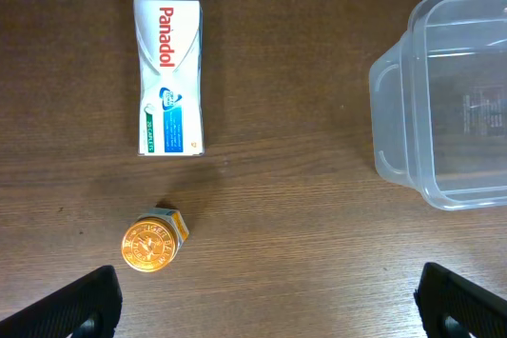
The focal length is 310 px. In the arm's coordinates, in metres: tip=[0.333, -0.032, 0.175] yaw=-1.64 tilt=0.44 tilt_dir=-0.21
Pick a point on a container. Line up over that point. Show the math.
Container: at (473, 80)
Where the gripper would land: (257, 204)
Error right in the image ≈ 0.205 m
Error up in the image ≈ 0.119 m
Image right, in the arm's axes = (cos(yaw), sin(yaw)) = (cos(-1.64), sin(-1.64)) = (-0.069, -0.998)
Image up, in the arm's axes = (-sin(yaw), cos(yaw)) = (0.998, -0.069)
Move = error right × image right + error up × image up = 0.205 × (-0.069, -0.998) + 0.119 × (0.998, -0.069) = (0.105, -0.213) m
Goal = tip + move = (0.333, -0.032) + (0.105, -0.213) = (0.438, -0.245) m
Distance to move = √(0.105² + (-0.213)²) = 0.237 m
Lined up to begin with (within 0.02 m)? 0.237 ≥ 0.02, so no
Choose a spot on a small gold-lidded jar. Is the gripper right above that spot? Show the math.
Small gold-lidded jar: at (155, 236)
Where the gripper would land: (257, 204)
Error right in the image ≈ -0.074 m
Error up in the image ≈ -0.016 m
Image right, in the arm's axes = (cos(yaw), sin(yaw)) = (cos(-1.64), sin(-1.64)) = (-0.069, -0.998)
Image up, in the arm's axes = (-sin(yaw), cos(yaw)) = (0.998, -0.069)
Move = error right × image right + error up × image up = -0.074 × (-0.069, -0.998) + (-0.016) × (0.998, -0.069) = (-0.011, 0.075) m
Goal = tip + move = (0.333, -0.032) + (-0.011, 0.075) = (0.322, 0.043) m
Distance to move = √((-0.011)² + 0.075²) = 0.076 m
Lined up (within 0.02 m)? 0.076 ≥ 0.02, so no
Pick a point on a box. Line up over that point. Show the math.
Box: at (168, 19)
Where the gripper would land: (257, 204)
Error right in the image ≈ -0.069 m
Error up in the image ≈ 0.148 m
Image right, in the arm's axes = (cos(yaw), sin(yaw)) = (cos(-1.64), sin(-1.64)) = (-0.069, -0.998)
Image up, in the arm's axes = (-sin(yaw), cos(yaw)) = (0.998, -0.069)
Move = error right × image right + error up × image up = -0.069 × (-0.069, -0.998) + 0.148 × (0.998, -0.069) = (0.152, 0.059) m
Goal = tip + move = (0.333, -0.032) + (0.152, 0.059) = (0.485, 0.027) m
Distance to move = √(0.152² + 0.059²) = 0.163 m
Lined up to begin with (within 0.02 m)? 0.163 ≥ 0.02, so no
